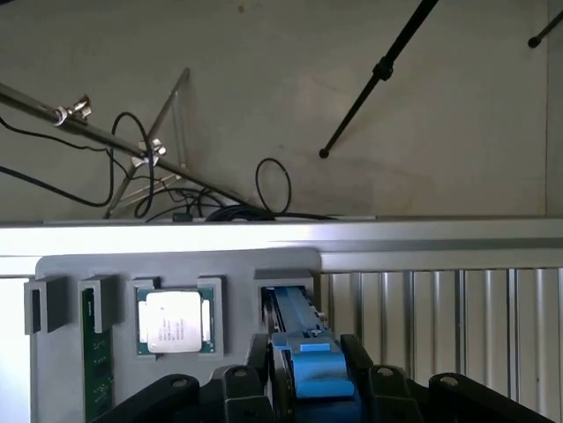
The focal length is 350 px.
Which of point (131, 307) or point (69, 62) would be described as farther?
point (69, 62)

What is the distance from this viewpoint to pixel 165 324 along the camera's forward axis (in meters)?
0.237

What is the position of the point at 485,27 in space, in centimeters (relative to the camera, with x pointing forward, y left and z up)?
(114.2, -67.4, 60.6)

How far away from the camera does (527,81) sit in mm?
1136

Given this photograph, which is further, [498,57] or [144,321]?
[498,57]

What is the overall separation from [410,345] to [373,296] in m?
0.048

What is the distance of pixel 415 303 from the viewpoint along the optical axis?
26.2cm

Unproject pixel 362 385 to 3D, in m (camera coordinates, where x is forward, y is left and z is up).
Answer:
(0.098, -0.023, -0.050)

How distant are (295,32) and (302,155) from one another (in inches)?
15.82

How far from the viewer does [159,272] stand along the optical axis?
0.823 feet

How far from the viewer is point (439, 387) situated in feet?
0.305

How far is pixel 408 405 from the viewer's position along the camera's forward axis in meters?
0.080

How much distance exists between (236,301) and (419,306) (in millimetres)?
138

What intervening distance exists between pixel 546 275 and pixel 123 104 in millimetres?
1154

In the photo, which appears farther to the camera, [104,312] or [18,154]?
[18,154]

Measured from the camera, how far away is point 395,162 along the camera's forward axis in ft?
3.668

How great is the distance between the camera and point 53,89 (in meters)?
1.090

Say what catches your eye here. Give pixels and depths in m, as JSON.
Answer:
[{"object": "rack", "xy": [175, 265], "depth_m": 0.251}, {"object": "memory stick", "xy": [95, 353], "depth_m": 0.232}, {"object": "disk", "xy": [296, 309], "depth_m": 0.161}, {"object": "processor", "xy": [173, 320], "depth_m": 0.237}]
